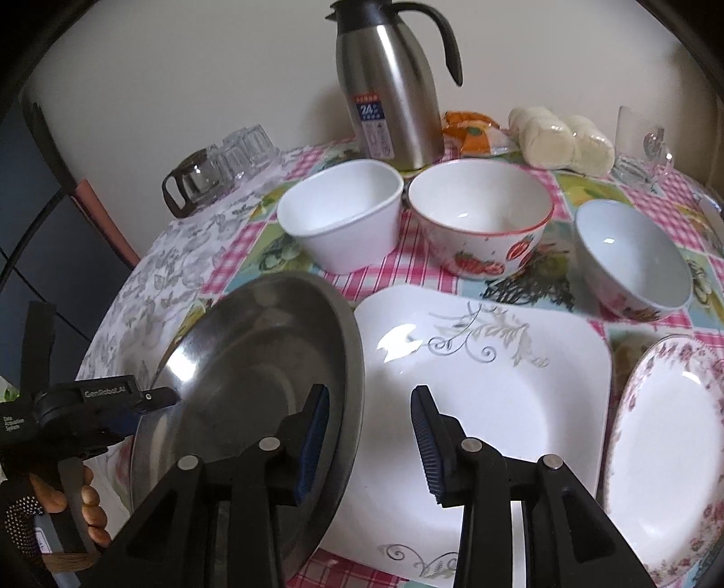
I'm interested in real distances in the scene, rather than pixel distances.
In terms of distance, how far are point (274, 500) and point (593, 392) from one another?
0.528 feet

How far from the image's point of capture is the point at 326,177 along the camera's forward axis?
9.97 inches

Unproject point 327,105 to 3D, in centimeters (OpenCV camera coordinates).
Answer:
(-8.0, -43.5, 43.9)

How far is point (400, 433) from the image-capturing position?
0.152 m

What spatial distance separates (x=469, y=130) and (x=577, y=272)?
24.6 centimetres

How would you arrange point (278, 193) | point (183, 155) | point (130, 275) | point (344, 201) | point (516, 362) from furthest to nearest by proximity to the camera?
point (183, 155) > point (130, 275) > point (278, 193) > point (344, 201) > point (516, 362)

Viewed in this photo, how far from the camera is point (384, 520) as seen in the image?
0.122 m

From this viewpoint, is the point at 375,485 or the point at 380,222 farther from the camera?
the point at 380,222

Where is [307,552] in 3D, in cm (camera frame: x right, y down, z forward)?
(-2.0, 7.9, 6.7)

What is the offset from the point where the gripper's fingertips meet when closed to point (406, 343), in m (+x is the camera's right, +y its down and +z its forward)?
(0.024, -0.021, 0.047)

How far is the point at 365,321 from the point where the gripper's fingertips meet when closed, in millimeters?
59

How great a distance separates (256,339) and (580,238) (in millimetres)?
250

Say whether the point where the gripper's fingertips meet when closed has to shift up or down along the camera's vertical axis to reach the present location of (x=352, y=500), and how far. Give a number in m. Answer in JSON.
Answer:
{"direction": "down", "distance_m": 0.064}

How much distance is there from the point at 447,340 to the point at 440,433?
97 millimetres

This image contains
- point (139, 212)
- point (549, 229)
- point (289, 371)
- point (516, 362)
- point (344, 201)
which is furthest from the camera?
point (139, 212)

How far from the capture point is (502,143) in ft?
0.953

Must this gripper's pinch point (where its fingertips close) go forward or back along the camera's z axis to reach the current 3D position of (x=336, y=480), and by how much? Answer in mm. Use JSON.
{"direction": "back", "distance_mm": 45}

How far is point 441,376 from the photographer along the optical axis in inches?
6.51

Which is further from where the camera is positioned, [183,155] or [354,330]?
[183,155]

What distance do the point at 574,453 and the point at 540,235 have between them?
13.8cm

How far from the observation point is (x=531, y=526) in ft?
0.168

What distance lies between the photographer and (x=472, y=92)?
34.5cm

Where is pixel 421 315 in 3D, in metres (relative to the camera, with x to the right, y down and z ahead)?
(0.035, -0.002, 0.175)

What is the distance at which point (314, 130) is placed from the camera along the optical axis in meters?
0.491

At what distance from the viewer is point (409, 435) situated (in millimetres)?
150

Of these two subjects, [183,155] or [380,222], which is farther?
[183,155]

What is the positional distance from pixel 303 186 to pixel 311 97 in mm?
372
